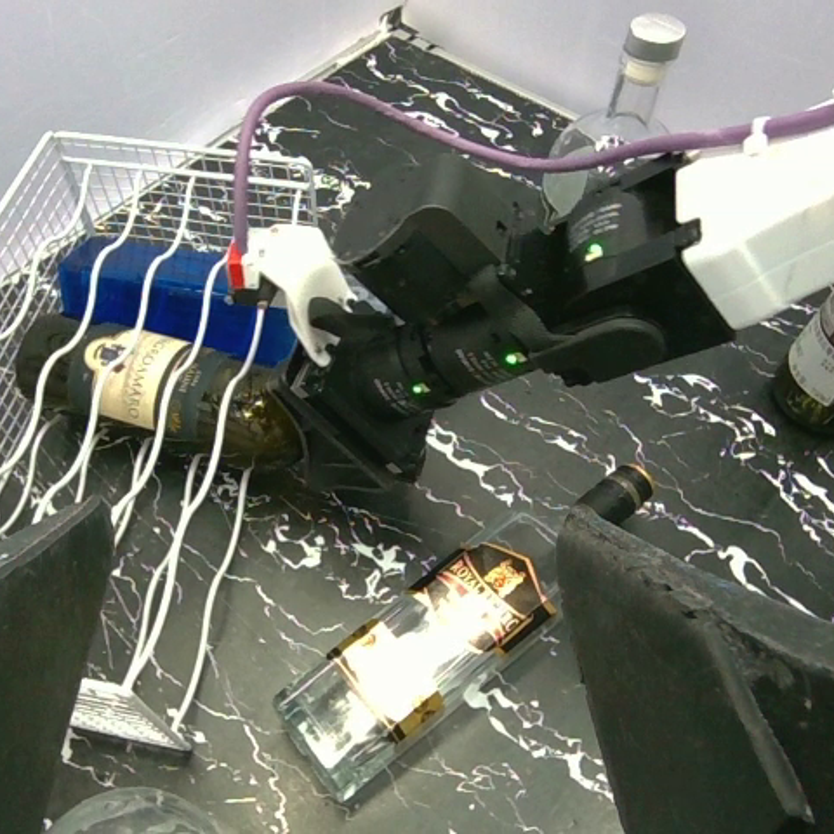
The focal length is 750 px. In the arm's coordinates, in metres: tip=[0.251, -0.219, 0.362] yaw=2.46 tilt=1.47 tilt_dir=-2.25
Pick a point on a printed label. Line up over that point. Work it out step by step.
Printed label: pixel (134, 383)
Going straight down, the gripper lands at: (340, 774)
Gap right in the image ≈ -0.139 m
Gap up in the image ≈ 0.239 m
Image right, in the arm's axes = (cos(yaw), sin(yaw)) = (cos(2.46), sin(2.46)) = (-0.777, 0.630)
Image up, in the arm's axes = (-sin(yaw), cos(yaw)) = (-0.630, -0.777)
Move = gap right · image right + gap up · image up = -0.139 · (-0.777, 0.630) + 0.239 · (-0.630, -0.777) = (-0.043, -0.273) m
Target = tip + move = (0.251, -0.219) + (-0.043, -0.273) = (0.208, -0.492) m
Distance to move = √((-0.043)² + (-0.273)²) = 0.276 m
Lined up before moving (within 0.02 m)? 0.276 ≥ 0.02, so no
